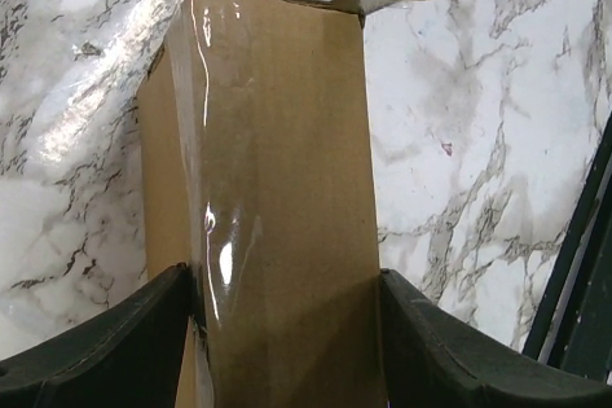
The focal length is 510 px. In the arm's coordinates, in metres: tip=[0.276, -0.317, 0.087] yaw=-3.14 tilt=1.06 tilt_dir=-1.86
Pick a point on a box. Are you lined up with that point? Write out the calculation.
Box: at (256, 140)
Going straight down, the gripper lands at: (283, 281)
Error right in the picture ≈ -0.019 m
Error up in the picture ≈ 0.033 m
Picture right, in the arm's axes = (cos(yaw), sin(yaw)) = (cos(-3.14), sin(-3.14)) = (-1.000, -0.002)
Picture up, in the arm's axes = (-sin(yaw), cos(yaw)) = (0.002, -1.000)
Move = error right * picture right + error up * picture up = -0.019 * (-1.000, -0.002) + 0.033 * (0.002, -1.000) = (0.019, -0.033) m
Goal = tip + move = (0.276, -0.317) + (0.019, -0.033) = (0.295, -0.350) m
Length of the move = sqrt(0.019^2 + (-0.033)^2) = 0.038 m
Lined up (within 0.02 m)? 0.038 >= 0.02, so no
